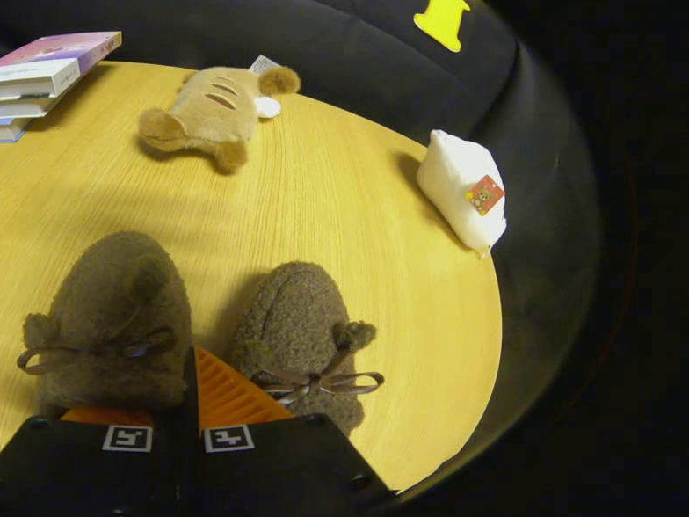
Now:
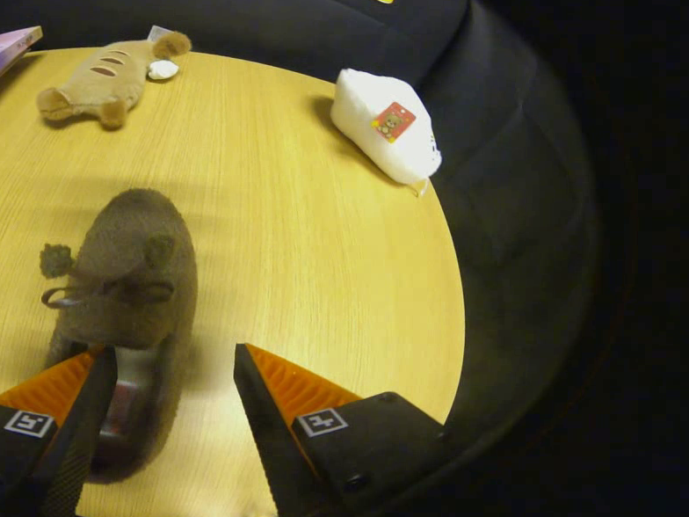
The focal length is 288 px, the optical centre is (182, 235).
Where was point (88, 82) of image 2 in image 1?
[206, 111]
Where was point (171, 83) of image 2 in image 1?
[272, 123]
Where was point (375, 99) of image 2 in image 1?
[468, 169]
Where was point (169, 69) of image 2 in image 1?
[272, 108]
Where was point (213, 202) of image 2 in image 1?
[338, 269]
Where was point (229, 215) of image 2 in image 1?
[352, 284]
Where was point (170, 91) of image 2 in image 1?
[274, 134]
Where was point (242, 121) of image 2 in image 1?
[349, 178]
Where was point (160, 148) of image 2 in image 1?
[280, 201]
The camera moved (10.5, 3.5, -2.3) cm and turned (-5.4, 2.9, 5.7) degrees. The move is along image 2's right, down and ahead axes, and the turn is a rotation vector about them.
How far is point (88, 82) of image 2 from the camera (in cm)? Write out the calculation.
Match in image 1: (206, 111)
Lens distortion: too large to triangulate
Estimated depth ≈ 27.8 cm
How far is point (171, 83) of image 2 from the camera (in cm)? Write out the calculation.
Match in image 1: (272, 123)
Lens distortion: too large to triangulate
Estimated depth ≈ 37.1 cm
